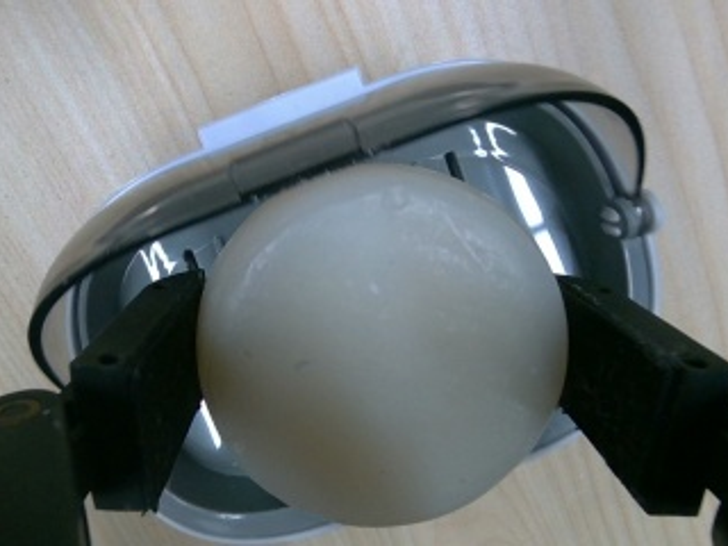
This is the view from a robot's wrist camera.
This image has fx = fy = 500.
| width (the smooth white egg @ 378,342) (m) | 0.063 |
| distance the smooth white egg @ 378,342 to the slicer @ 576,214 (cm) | 8.7 |
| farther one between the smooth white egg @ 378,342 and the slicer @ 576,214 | slicer |
